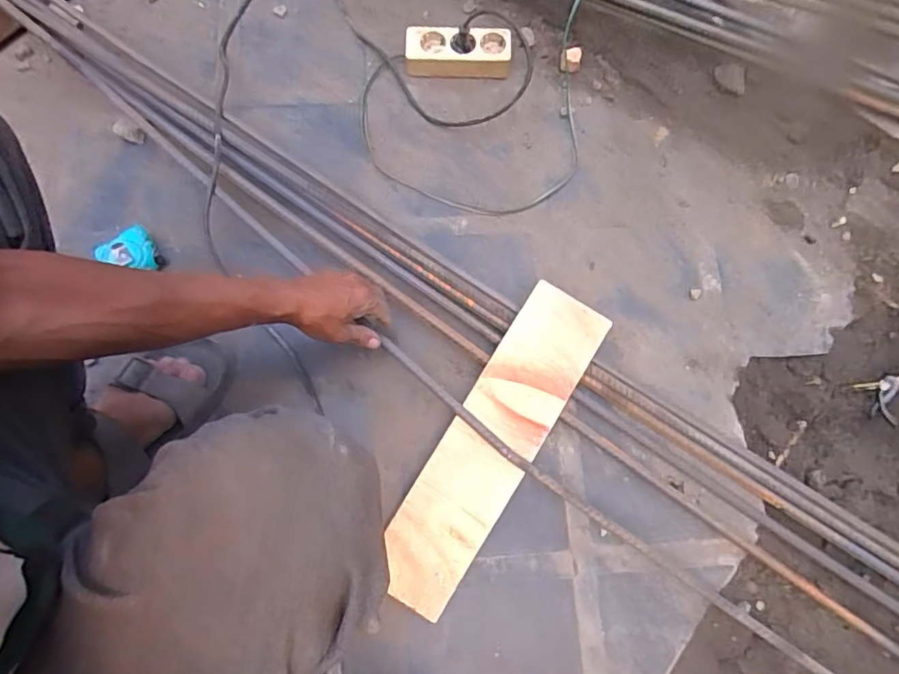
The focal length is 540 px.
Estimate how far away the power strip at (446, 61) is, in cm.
80.8
